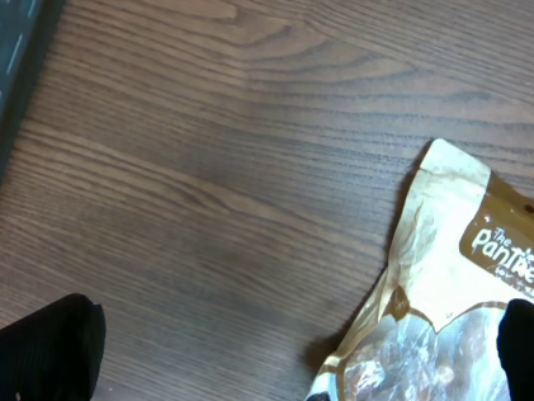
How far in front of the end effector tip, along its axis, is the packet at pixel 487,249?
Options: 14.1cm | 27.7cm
14.1cm
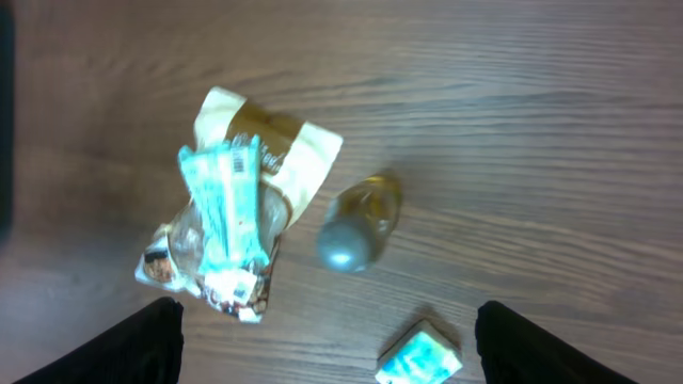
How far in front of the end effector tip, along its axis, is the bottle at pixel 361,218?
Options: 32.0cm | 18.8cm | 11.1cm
11.1cm
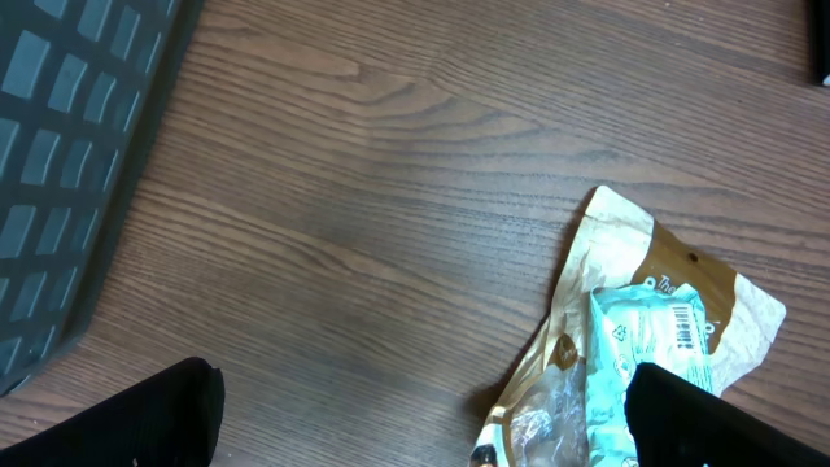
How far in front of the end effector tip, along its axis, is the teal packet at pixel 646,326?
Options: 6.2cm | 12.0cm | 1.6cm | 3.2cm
12.0cm
